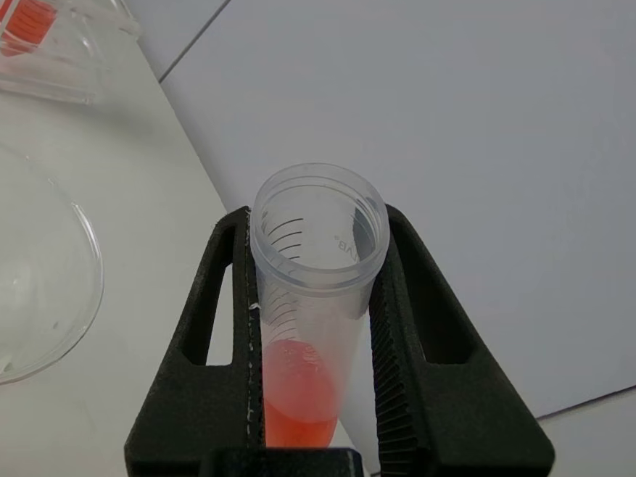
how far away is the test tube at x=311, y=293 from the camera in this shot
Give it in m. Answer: approx. 0.102 meters
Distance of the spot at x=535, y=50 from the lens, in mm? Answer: approx. 300 millimeters
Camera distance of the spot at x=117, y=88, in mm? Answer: approx. 376 millimeters
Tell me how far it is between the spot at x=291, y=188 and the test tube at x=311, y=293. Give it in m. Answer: approx. 0.031 meters
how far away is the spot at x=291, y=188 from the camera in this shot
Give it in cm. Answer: approx. 12.1 centimeters
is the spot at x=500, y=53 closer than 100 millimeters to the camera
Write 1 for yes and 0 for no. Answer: 0
